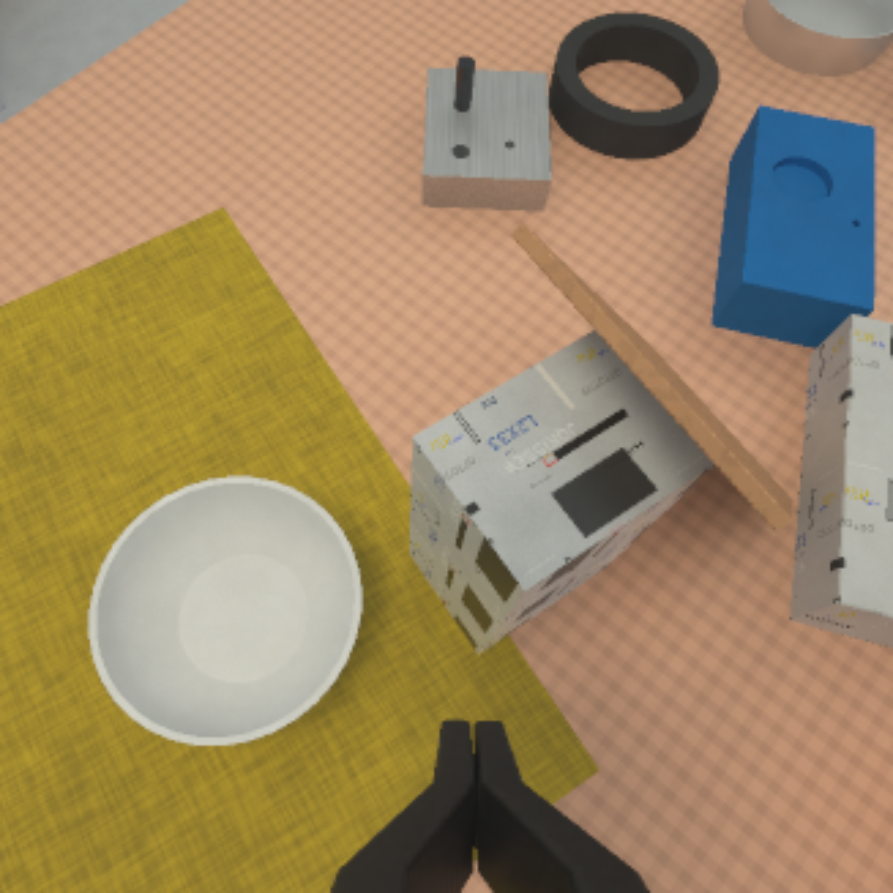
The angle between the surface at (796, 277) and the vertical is 89 degrees.
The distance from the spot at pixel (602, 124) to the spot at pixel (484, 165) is 8 cm.
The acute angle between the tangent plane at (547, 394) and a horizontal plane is 0 degrees.
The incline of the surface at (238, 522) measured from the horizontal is 49 degrees.
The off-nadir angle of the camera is 26 degrees.
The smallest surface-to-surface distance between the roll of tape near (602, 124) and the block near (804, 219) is 3 cm.
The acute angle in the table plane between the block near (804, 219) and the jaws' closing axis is 76 degrees.
